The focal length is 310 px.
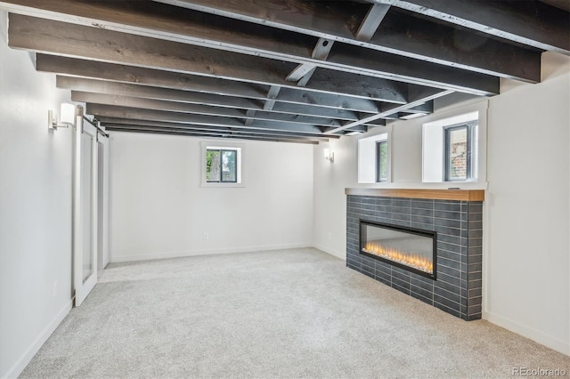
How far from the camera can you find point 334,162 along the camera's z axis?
583 centimetres

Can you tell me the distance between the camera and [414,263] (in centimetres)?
377

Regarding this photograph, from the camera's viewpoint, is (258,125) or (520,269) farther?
(258,125)

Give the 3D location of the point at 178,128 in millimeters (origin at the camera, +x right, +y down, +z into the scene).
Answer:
(-1673, -959, 4871)

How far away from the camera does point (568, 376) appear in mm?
2129

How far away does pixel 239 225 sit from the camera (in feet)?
20.2

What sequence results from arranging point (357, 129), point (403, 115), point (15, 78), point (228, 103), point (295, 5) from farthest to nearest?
point (357, 129) > point (403, 115) > point (228, 103) > point (15, 78) > point (295, 5)

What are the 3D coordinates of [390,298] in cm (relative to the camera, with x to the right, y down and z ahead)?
(123, 127, 361)

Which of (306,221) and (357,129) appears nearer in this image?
(357,129)

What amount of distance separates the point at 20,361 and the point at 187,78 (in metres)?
2.46

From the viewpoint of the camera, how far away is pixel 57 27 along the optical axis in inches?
81.0

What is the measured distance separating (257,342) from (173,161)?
3.95 meters

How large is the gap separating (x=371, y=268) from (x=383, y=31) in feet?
10.9

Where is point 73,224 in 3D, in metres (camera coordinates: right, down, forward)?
(-2.28, 0.38, 3.34)

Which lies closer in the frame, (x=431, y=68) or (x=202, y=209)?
(x=431, y=68)

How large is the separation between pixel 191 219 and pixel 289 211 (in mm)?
1991

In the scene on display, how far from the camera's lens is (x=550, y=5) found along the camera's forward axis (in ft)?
6.37

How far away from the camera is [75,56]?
208 cm

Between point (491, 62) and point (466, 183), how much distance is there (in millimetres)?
1380

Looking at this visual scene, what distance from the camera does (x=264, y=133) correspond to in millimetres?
5156

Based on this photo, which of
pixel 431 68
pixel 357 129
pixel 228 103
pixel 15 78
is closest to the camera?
pixel 15 78

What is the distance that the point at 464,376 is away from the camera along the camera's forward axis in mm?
2123

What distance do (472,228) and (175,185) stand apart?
4662mm
